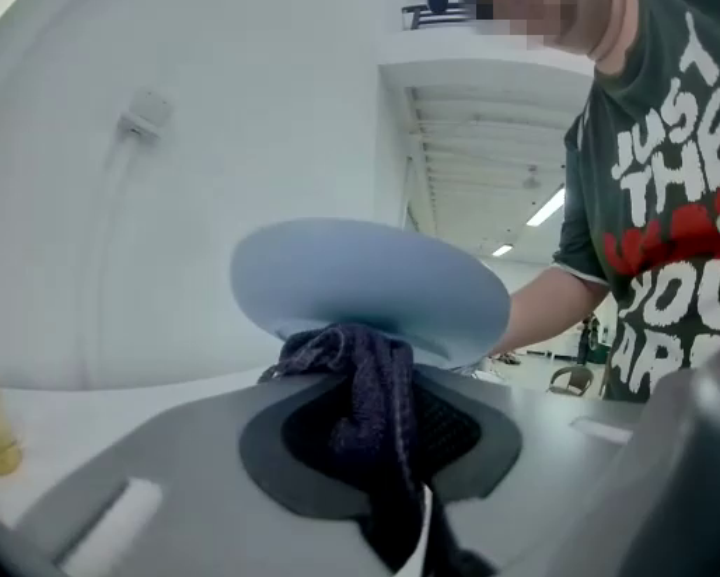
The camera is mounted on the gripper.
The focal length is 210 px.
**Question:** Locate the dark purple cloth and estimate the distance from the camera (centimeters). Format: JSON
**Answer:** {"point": [360, 391], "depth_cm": 9.4}

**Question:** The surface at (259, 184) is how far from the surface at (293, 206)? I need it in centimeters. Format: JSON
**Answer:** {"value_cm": 15.5}

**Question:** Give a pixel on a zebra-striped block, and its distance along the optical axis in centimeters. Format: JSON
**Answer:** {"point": null, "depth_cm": null}

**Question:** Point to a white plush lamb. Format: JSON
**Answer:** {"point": null}

